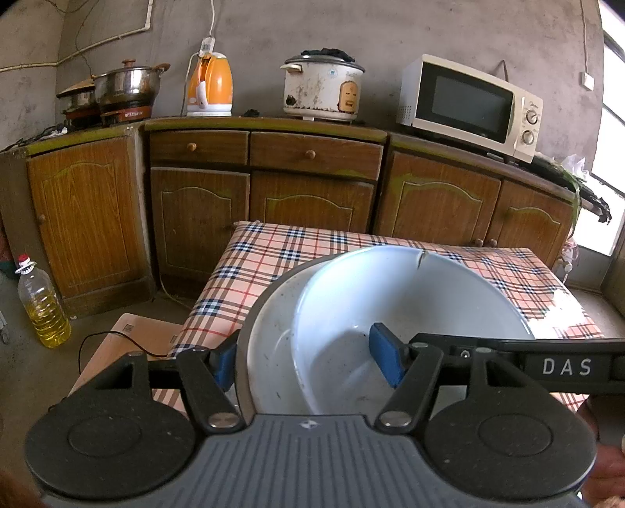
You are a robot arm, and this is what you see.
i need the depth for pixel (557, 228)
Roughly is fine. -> 75cm
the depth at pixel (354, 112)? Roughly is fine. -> 86cm
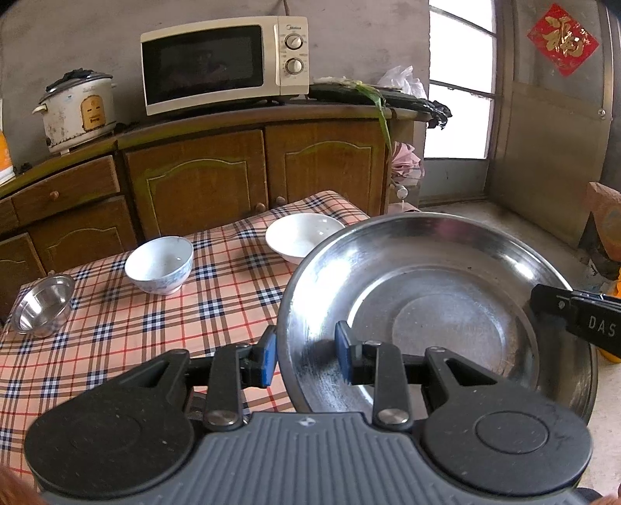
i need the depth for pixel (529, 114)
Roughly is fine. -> 138cm
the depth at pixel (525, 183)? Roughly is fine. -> 164cm
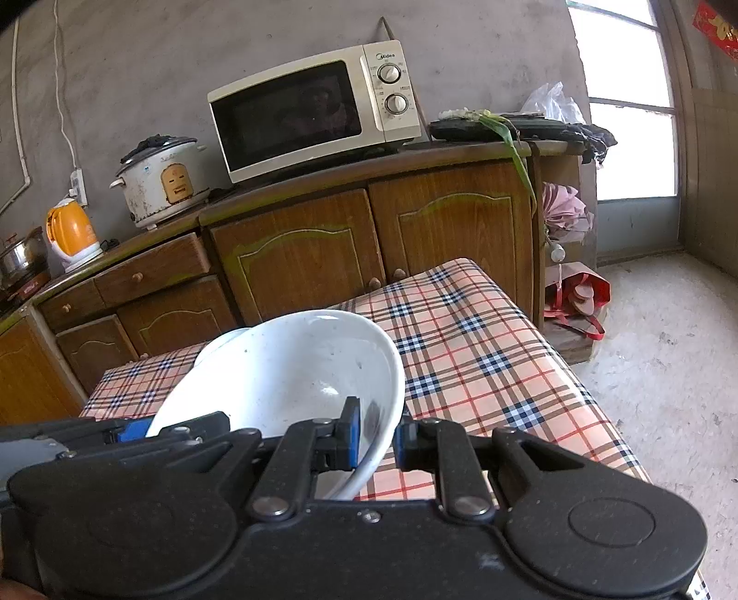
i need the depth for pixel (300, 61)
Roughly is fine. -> 59cm
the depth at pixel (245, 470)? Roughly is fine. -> 8cm
